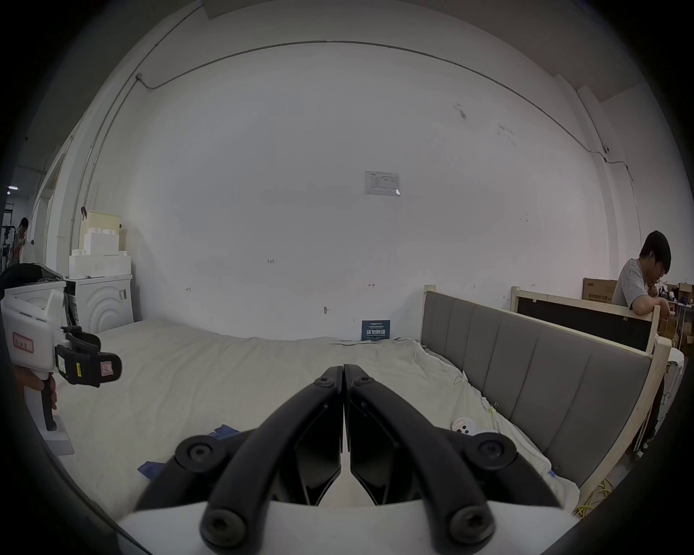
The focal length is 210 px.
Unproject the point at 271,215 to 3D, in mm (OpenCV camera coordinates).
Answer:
(-462, -383, 1165)

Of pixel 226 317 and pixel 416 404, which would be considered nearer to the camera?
pixel 416 404

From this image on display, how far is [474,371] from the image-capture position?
0.58m

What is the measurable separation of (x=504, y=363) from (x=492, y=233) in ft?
3.81

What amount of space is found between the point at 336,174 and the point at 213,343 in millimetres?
1224

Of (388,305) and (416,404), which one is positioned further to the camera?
(388,305)

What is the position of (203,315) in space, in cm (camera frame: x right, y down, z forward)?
(-98.1, 25.8, 116.8)

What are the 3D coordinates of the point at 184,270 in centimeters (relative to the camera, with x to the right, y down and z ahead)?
(-114.0, -5.5, 114.7)

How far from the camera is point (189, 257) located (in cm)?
114.5

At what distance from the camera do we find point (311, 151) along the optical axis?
45.29 inches

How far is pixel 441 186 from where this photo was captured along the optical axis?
1.21m

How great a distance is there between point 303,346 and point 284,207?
2.693 ft

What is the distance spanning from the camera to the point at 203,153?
110.0 centimetres

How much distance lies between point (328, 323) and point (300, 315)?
6.96 inches

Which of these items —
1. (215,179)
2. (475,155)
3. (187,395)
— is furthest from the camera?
(475,155)

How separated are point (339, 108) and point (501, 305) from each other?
1.89 meters

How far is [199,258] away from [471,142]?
86.01 inches

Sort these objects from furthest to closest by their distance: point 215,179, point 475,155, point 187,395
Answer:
point 475,155 → point 215,179 → point 187,395

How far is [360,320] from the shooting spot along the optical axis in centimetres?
122.6

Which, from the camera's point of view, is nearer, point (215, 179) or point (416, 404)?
point (416, 404)

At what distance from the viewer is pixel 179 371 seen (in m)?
0.58

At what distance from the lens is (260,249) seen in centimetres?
117.3

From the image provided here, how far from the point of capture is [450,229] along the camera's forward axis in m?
1.23
